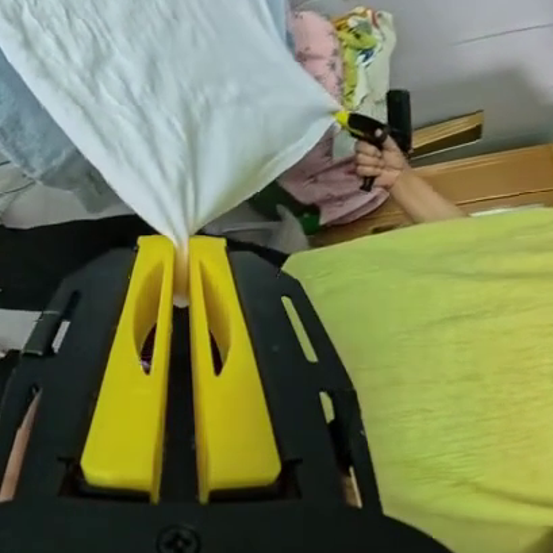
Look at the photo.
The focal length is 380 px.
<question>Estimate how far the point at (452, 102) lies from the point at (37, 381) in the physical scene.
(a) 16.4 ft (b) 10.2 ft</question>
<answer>b</answer>
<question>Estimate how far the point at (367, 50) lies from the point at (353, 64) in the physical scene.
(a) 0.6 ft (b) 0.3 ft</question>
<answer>b</answer>
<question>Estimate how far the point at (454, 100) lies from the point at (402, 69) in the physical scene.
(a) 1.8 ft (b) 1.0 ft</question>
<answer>a</answer>
